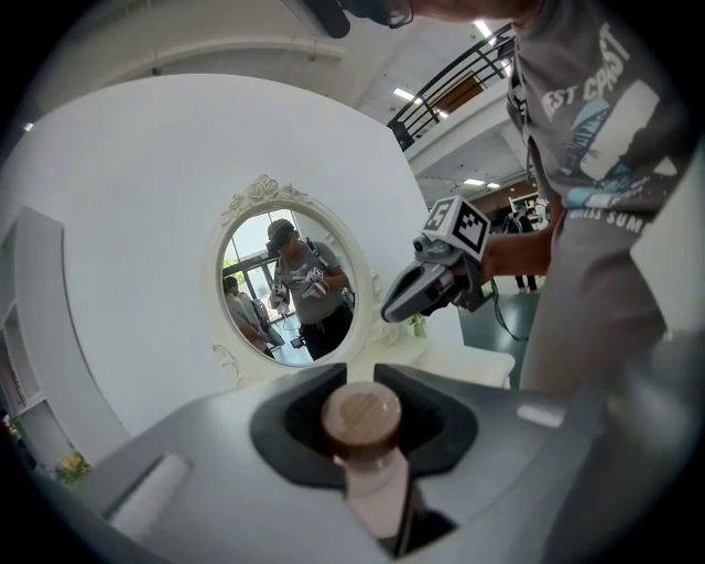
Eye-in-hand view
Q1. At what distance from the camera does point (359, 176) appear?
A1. Around 71.5 cm.

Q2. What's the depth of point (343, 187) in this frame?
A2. Around 65.7 cm.

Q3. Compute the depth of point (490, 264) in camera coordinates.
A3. Around 20.9 cm.

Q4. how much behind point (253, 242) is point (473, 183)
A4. Around 335.4 cm.

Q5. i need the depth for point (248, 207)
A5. Around 46.1 cm.

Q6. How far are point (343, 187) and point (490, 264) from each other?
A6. Around 63.7 cm.

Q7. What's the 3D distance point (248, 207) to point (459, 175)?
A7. Around 516.8 cm.

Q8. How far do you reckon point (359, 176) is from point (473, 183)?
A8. Around 524.8 cm.

